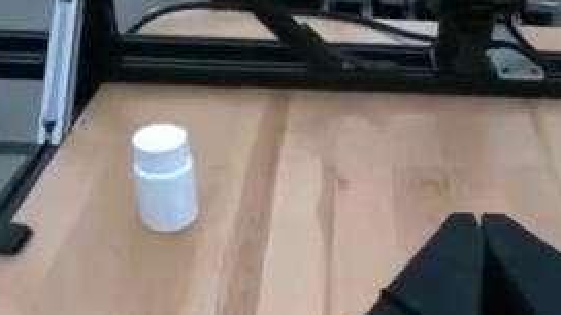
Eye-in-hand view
how far away is the spot at pixel [176, 231] from the camera in this shot
a. 50.3 cm
b. 71.2 cm
a
please estimate depth for the spot at pixel [29, 217]
a. 111.3 cm
b. 11.5 cm
c. 24.6 cm
d. 52.3 cm
d
Would the spot at pixel [161, 40] be more than 150 cm from the camera in this shot?
a. Yes
b. No
b
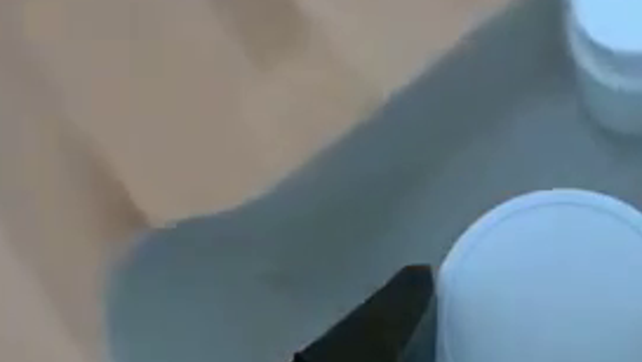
how far away is the spot at pixel [610, 74] from the camera in this shot
a. 13.0 cm
b. 9.1 cm
c. 18.4 cm
c
please estimate depth for the spot at pixel [222, 330]
a. 13.1 cm
b. 24.1 cm
b
Would the spot at pixel [116, 130] be more than 50 cm from the camera in this shot?
a. No
b. Yes
a
